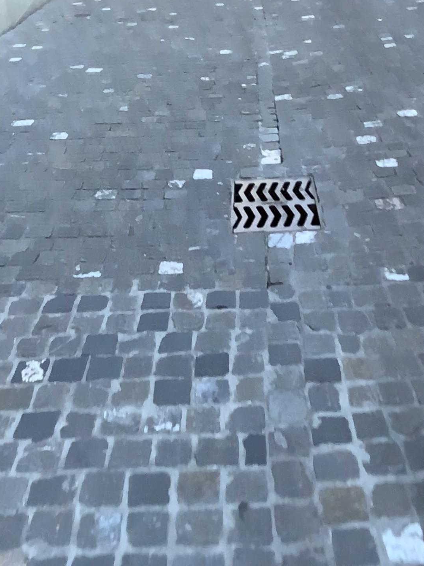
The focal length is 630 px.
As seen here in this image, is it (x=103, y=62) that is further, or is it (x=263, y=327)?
(x=103, y=62)

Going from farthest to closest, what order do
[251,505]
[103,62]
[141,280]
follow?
1. [103,62]
2. [141,280]
3. [251,505]

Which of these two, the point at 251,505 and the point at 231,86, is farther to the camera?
the point at 231,86

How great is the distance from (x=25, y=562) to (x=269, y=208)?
1.69 metres

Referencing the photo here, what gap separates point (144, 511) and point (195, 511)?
114 millimetres

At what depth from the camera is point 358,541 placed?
1.36 m

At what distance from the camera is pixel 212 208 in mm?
2696

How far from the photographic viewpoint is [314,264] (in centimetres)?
226

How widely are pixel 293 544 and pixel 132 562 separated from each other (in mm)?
339

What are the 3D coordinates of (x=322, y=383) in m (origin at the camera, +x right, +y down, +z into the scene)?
(0.31, 0.28, 1.76)

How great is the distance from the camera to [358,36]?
4825mm

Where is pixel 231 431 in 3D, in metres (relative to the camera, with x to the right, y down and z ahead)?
(0.05, 0.38, 1.64)

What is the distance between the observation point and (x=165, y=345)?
1.96m

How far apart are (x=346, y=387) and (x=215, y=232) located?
3.23 feet

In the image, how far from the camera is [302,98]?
380 cm

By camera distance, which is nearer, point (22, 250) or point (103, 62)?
point (22, 250)

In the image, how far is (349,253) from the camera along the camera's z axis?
2296 millimetres

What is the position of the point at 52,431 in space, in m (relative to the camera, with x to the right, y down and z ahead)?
(-0.41, 0.38, 1.68)

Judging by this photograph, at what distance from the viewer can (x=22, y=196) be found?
290cm

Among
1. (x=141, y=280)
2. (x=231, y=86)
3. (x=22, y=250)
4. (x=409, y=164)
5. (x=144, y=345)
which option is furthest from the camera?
(x=231, y=86)

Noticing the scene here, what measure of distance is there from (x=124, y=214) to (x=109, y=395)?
109 centimetres

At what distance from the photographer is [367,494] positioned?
4.75 feet

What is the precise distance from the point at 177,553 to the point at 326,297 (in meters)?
1.00
